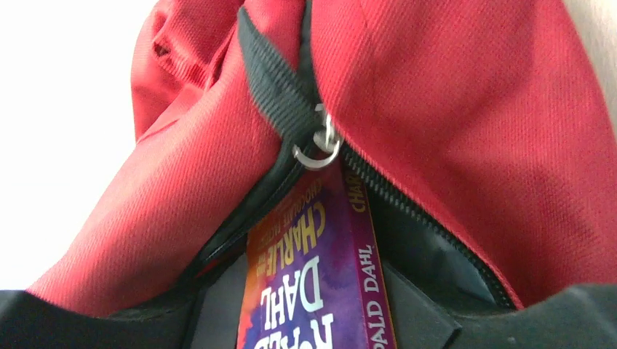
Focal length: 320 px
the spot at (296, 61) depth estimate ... 0.082 m
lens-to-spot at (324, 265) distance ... 0.089 m
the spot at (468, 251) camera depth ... 0.083 m
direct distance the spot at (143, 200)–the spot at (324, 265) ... 0.050 m
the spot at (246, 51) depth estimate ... 0.082 m
